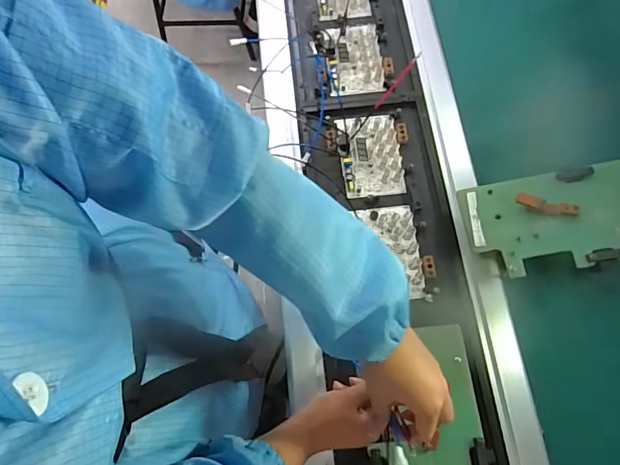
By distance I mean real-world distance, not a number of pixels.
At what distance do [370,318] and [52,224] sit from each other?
0.236 meters

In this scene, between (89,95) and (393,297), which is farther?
(393,297)

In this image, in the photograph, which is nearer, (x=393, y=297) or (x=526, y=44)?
(x=393, y=297)

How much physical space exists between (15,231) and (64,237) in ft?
0.099

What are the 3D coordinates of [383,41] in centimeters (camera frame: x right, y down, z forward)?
(12.6, -32.5, 74.9)

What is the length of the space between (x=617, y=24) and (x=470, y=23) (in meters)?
0.225

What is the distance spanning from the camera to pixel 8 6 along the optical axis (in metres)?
0.183

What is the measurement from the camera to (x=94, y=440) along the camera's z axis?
0.227 meters

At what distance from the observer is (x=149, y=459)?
0.364 m

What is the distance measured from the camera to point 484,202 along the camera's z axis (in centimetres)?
60.3

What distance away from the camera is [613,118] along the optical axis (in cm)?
70.5

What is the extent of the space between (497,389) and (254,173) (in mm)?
446

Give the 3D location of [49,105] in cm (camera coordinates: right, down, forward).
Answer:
(-11.6, -5.6, 19.4)

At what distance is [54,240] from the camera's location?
22.6 cm

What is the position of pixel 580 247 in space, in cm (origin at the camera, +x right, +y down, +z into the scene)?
(34.0, 1.9, 55.7)

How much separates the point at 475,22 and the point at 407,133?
0.293 meters

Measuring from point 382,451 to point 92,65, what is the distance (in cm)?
48.6

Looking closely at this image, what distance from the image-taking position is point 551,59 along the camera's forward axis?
0.753m

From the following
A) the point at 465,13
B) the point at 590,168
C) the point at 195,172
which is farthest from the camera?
the point at 465,13

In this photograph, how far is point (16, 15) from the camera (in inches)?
7.24

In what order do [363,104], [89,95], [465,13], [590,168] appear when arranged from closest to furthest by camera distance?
[89,95] → [590,168] → [363,104] → [465,13]

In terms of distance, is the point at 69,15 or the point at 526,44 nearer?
the point at 69,15

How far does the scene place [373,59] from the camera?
732mm
